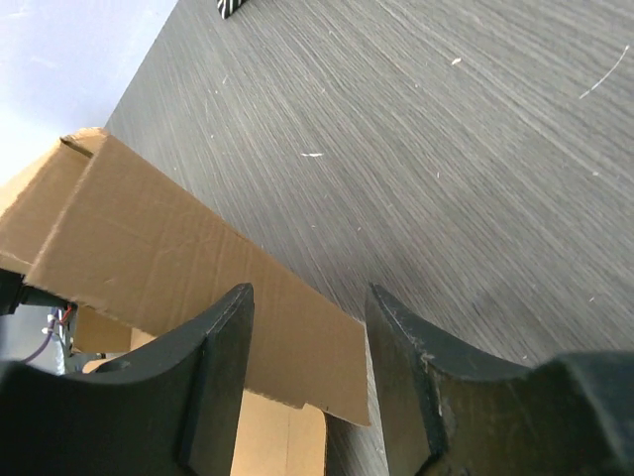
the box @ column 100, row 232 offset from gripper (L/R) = 0.061 meters to the left
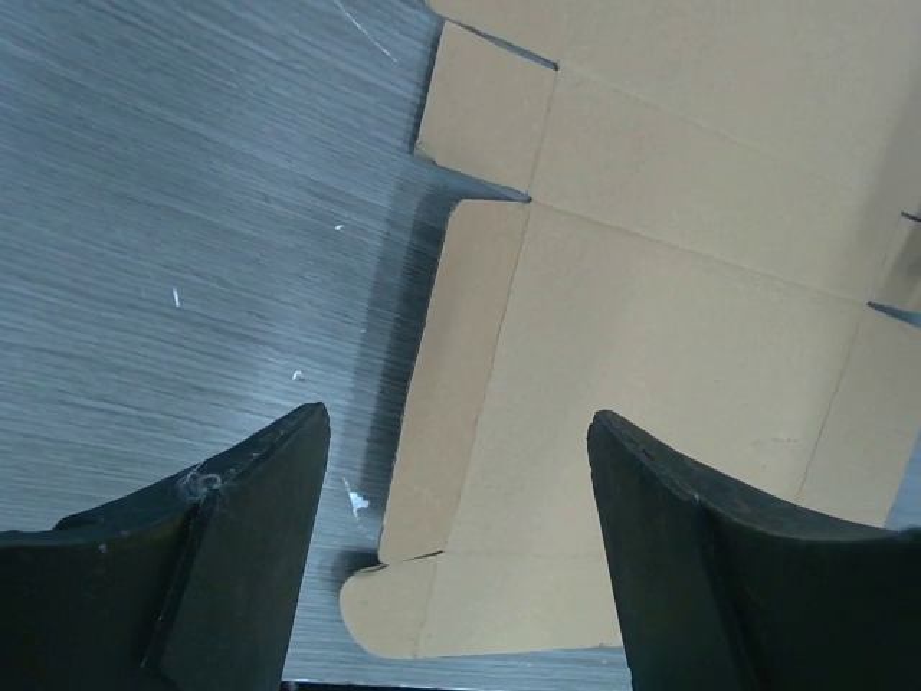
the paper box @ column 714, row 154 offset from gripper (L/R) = 0.133 meters to the right
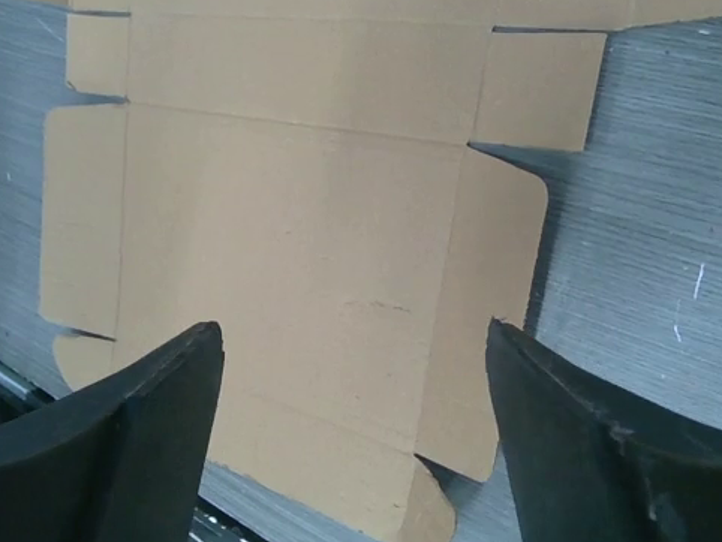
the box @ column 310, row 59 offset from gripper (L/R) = 0.025 meters to the left
